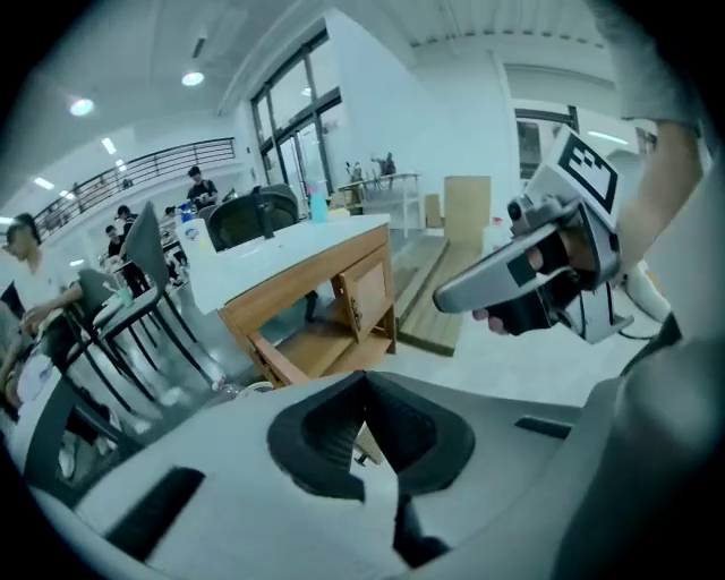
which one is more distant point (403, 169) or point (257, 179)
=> It's point (257, 179).
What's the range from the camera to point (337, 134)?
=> The depth is 2.66 meters.
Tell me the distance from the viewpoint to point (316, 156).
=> Looks like 3.16 meters.
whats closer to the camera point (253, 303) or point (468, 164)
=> Point (253, 303).
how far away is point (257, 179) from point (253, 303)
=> I'd say 5.90 meters.
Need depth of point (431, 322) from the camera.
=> Approximately 1.01 meters.
